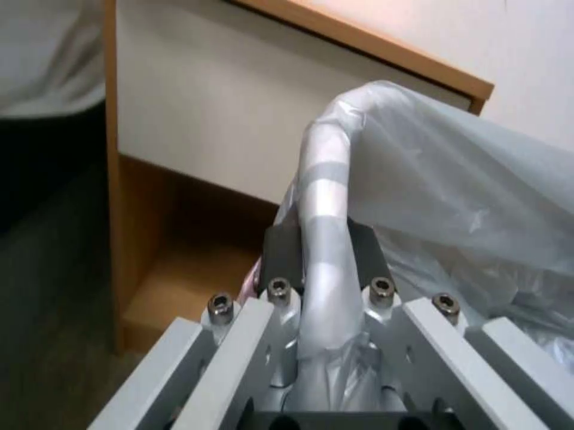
- Using depth, how far is the spot at <487, 56> from the spot at <345, 33>? A rough figure will do.
- About 50 cm
- nearer the camera? the spot at <365, 311> or the spot at <263, 122>
- The spot at <365, 311>
- Length of the straight line joining the spot at <263, 122> and the spot at <147, 339>? A rough figure will do.
- About 33 cm
- Which is at less depth: the spot at <247, 25> or the spot at <147, 339>?
- The spot at <247, 25>
